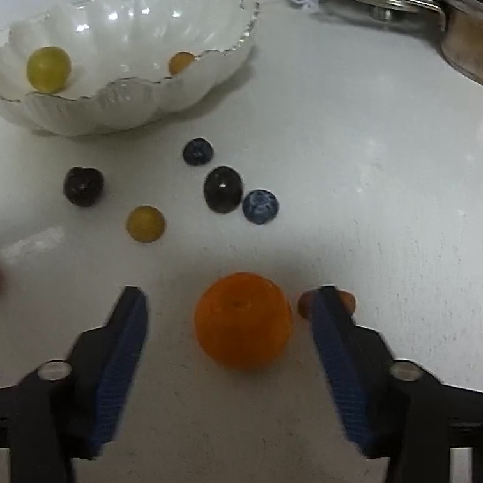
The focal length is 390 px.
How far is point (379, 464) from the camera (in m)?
0.134
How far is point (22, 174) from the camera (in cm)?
29.5
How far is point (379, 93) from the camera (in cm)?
35.7
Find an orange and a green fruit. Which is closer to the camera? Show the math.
Orange: at (243, 315), depth ≈ 16.4 cm
Green fruit: at (48, 71), depth ≈ 35.1 cm
Depths: 16.4 < 35.1
Closer to the camera: orange
